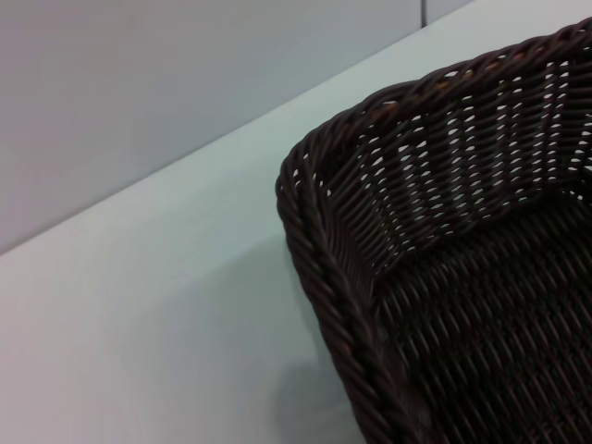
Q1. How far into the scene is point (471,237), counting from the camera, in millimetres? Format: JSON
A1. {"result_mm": 426}

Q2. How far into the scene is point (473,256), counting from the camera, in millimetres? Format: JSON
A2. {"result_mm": 418}

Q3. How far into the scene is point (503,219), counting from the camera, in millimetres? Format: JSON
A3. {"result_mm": 427}

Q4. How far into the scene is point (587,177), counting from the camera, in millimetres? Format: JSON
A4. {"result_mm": 419}

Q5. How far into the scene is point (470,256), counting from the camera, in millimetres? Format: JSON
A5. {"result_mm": 419}

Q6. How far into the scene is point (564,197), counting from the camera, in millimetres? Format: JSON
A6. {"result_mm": 426}

